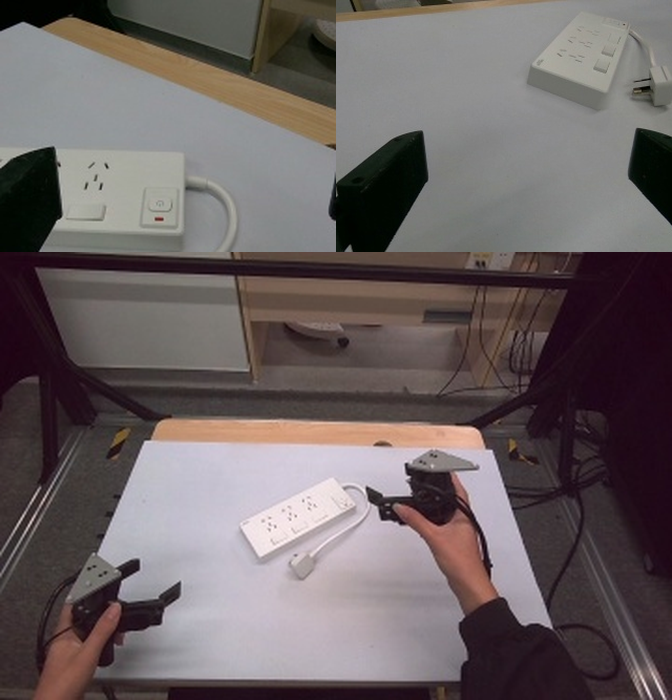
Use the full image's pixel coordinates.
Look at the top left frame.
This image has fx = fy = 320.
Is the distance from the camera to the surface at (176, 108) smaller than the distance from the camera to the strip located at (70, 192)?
nope

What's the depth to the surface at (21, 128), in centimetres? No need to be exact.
Its depth is about 36 centimetres.

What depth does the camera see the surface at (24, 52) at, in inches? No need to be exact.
The surface at (24, 52) sits about 20 inches away.

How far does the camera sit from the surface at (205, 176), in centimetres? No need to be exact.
I'd say 31 centimetres.

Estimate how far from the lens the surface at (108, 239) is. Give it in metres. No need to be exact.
Its depth is about 0.24 metres.

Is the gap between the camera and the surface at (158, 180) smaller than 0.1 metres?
nope

